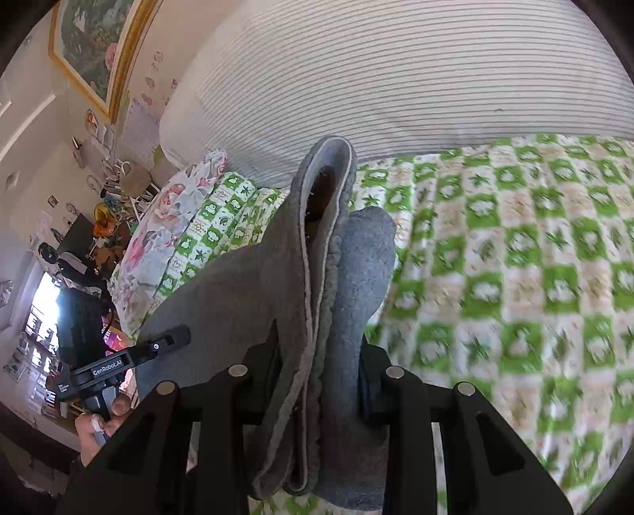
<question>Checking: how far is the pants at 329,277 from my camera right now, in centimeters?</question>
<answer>8.7 cm</answer>
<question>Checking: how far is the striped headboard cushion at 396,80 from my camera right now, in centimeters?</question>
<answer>28.1 cm</answer>
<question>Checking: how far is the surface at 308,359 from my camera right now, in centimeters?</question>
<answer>8.2 cm</answer>
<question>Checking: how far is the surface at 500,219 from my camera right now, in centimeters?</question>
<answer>18.6 cm</answer>
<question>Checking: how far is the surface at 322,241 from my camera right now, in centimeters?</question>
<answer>9.0 cm</answer>
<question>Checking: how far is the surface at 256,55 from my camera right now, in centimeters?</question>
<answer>31.3 cm</answer>
